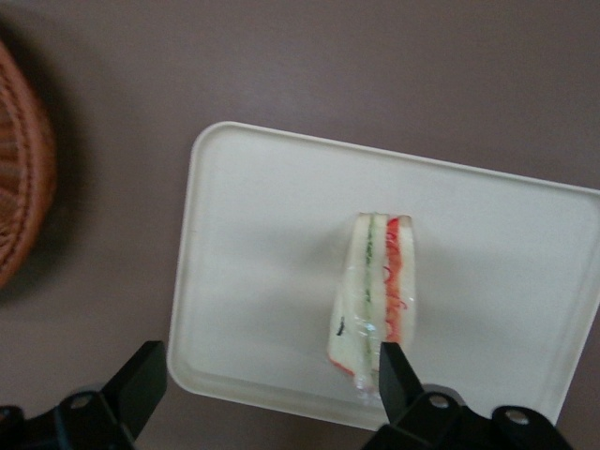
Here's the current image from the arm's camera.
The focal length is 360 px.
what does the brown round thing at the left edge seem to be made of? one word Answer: wicker
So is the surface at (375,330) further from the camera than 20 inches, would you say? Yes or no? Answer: no
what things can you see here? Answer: wrapped sandwich, white tray, woven basket, black gripper
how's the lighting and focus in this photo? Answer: it's rather dim and a bit soft, but the main things are still clear.
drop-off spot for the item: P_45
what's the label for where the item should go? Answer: the item should go to P_45.
